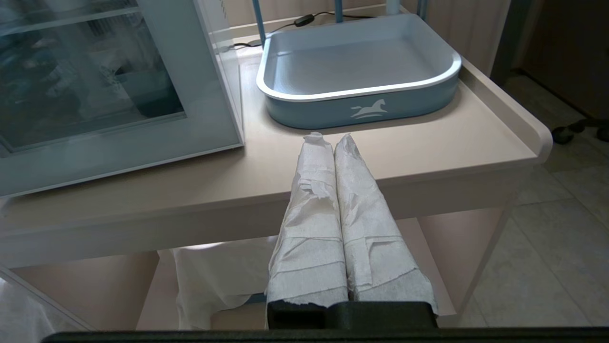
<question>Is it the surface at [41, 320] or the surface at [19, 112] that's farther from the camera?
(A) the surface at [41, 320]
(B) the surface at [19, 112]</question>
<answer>A</answer>
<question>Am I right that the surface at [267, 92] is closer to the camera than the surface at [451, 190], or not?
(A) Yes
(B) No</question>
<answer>B</answer>
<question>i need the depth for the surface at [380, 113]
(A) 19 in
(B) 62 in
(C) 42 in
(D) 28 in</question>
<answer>A</answer>
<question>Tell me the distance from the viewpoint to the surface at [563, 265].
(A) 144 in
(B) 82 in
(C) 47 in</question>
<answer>C</answer>
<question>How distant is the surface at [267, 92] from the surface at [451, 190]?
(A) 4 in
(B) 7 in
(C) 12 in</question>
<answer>C</answer>
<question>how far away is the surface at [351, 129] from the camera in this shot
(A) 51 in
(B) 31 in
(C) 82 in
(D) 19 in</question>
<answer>D</answer>
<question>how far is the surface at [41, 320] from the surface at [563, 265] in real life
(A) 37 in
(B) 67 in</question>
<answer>B</answer>
